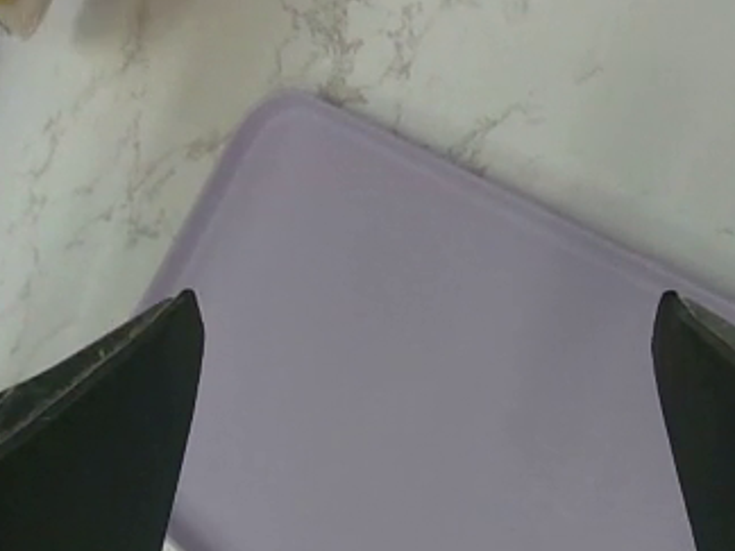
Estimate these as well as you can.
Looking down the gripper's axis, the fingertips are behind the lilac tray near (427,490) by 0.068 meters.
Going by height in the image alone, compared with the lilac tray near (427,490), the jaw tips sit higher.
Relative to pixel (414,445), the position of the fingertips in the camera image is higher.
